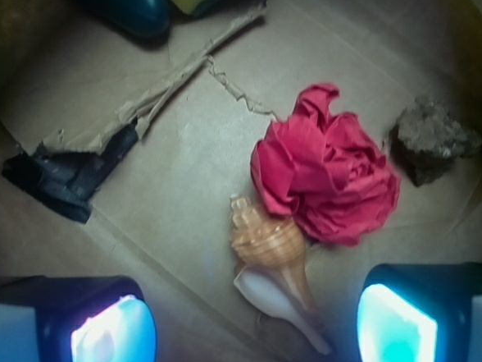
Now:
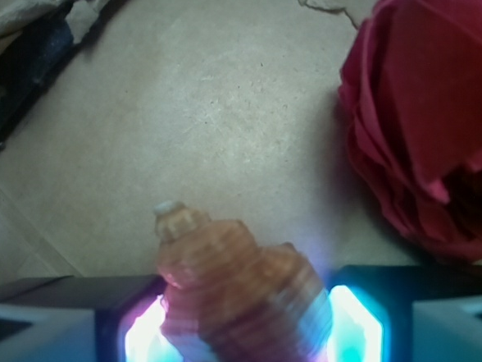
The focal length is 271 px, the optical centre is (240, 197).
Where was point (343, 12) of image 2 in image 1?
[271, 113]
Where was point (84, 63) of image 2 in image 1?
[142, 146]
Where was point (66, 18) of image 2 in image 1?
[135, 128]
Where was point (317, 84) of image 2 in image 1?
hidden
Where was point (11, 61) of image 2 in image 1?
[107, 148]
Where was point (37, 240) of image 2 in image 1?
[121, 236]
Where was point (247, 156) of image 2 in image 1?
[225, 190]
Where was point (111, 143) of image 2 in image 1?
[158, 186]
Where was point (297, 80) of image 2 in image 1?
[248, 151]
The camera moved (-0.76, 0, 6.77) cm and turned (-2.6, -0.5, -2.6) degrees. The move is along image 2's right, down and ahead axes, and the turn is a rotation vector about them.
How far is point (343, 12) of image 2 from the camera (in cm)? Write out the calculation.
Same point in image 1: (271, 113)
Lens distortion: too large to triangulate
Depth ≈ 6.7 cm
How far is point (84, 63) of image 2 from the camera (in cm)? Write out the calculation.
Same point in image 1: (142, 146)
Lens distortion: too large to triangulate
Depth ≈ 6.4 cm
